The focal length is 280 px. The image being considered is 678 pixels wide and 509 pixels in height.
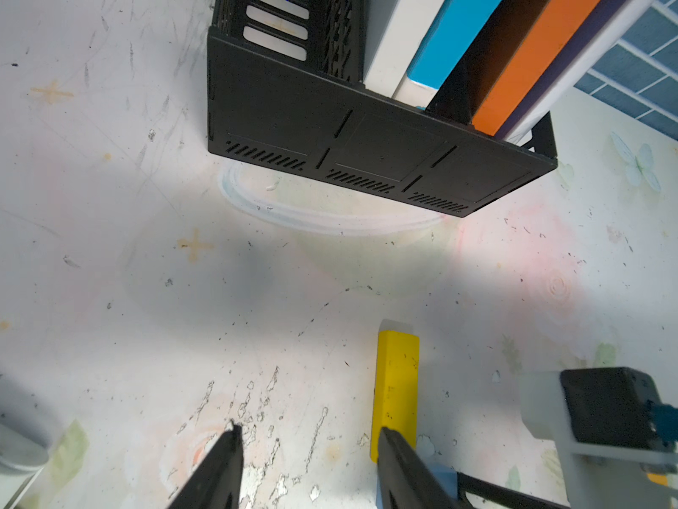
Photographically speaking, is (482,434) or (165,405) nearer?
(165,405)

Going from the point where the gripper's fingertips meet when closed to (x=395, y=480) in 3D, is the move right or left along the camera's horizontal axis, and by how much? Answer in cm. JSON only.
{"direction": "right", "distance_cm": 2.4}

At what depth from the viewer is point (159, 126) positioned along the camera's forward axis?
206 mm

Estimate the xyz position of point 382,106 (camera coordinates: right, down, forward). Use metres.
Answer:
(0.025, -0.083, 0.179)

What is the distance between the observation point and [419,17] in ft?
0.469

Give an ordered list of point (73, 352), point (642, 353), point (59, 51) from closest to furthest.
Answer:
point (73, 352) < point (59, 51) < point (642, 353)

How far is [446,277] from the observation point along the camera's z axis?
11.08 inches

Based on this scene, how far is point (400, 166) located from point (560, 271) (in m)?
0.250

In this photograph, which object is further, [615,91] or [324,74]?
[615,91]

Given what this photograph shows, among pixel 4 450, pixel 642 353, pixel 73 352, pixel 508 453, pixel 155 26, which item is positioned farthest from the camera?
pixel 642 353

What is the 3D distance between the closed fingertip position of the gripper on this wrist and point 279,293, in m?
0.128

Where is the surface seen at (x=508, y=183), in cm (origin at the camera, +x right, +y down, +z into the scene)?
(13.8, -5.4, 25.2)

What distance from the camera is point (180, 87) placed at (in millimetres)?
219

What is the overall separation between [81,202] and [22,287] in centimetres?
5.8

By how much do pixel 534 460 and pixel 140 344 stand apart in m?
0.344

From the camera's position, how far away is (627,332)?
37.5 cm

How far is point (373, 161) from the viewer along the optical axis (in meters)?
0.226

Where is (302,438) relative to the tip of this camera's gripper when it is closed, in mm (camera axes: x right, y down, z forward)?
(-17, 67, 101)

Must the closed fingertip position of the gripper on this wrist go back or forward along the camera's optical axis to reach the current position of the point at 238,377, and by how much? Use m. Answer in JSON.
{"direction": "forward", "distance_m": 0.094}

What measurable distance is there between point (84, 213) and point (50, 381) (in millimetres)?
98

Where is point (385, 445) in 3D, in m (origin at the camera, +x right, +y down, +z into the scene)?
(0.013, 0.053, 0.084)

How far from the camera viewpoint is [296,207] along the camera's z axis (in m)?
0.235

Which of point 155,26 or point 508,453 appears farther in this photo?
point 508,453

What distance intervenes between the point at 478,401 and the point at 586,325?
0.598 ft

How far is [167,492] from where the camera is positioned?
0.156m

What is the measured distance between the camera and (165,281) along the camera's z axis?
182 mm

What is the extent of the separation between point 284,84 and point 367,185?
111 mm
